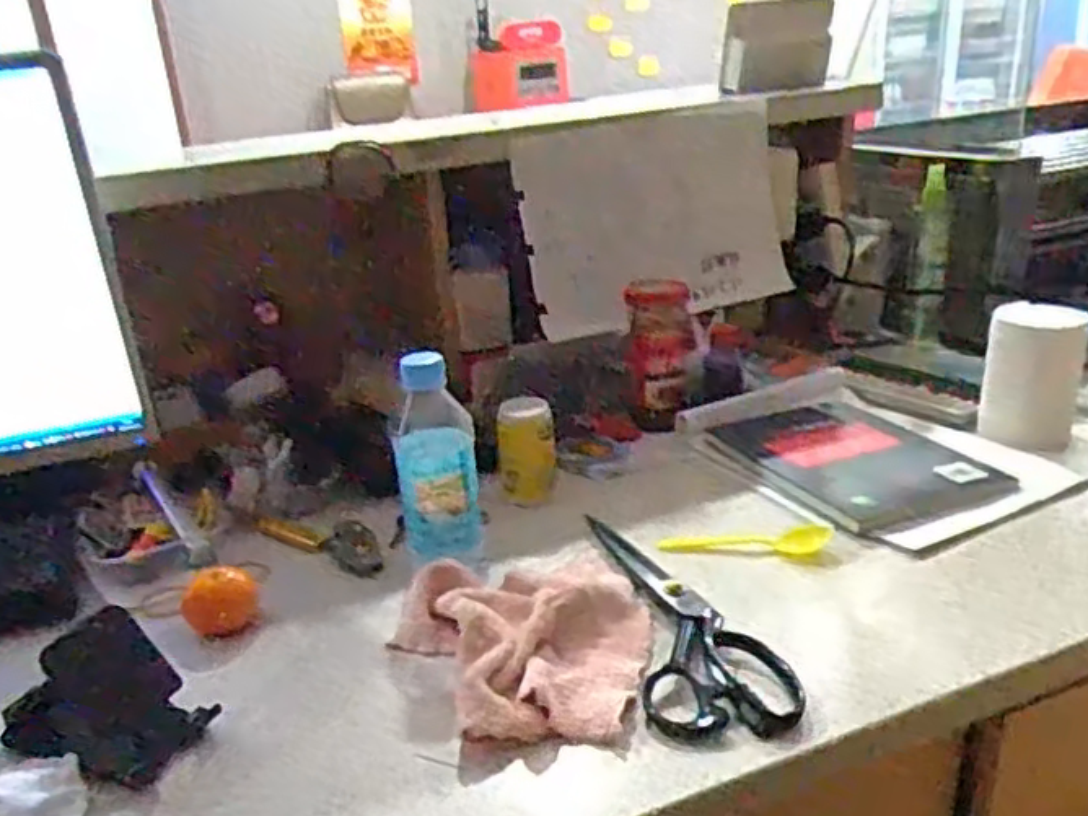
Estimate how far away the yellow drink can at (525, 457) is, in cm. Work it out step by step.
Edge pixels: (522, 396), (530, 505)
Physical size ≈ 9.4 cm
Apparent size = sqrt((530 - 522)^2 + (505 - 396)^2) = 109 px
Focal length ≈ 980 px
Distance = focal length * physical size / apparent size = 980 * 9.4 / 109 = 84.5 cm
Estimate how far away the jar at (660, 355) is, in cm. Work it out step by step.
Edge pixels: (657, 279), (669, 430)
Physical size ≈ 15.1 cm
Apparent size = sqrt((669 - 657)^2 + (430 - 279)^2) = 151 px
Distance = focal length * physical size / apparent size = 980 * 15.1 / 151 = 98.0 cm
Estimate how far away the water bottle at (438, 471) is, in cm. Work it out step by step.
Edge pixels: (426, 350), (445, 560)
Physical size ≈ 15.8 cm
Apparent size = sqrt((445 - 426)^2 + (560 - 350)^2) = 211 px
Distance = focal length * physical size / apparent size = 980 * 15.8 / 211 = 73.4 cm
